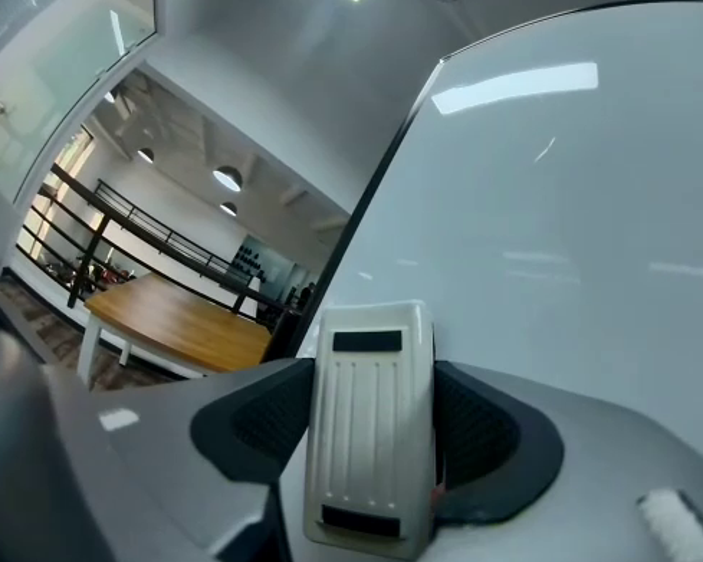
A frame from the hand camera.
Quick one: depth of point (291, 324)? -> 228 millimetres
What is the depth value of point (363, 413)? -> 86 millimetres
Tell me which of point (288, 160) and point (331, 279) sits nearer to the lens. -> point (331, 279)
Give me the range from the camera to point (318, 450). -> 84 millimetres
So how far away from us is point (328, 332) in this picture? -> 100 millimetres
